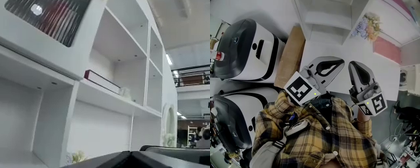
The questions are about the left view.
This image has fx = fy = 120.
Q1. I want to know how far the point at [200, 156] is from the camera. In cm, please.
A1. approximately 8.5 centimetres

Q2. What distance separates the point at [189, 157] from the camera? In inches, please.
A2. approximately 3.6 inches

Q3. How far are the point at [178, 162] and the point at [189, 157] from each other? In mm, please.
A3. approximately 46 millimetres

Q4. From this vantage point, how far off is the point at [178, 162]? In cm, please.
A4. approximately 6.6 centimetres

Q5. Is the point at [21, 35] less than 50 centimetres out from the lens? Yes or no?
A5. yes

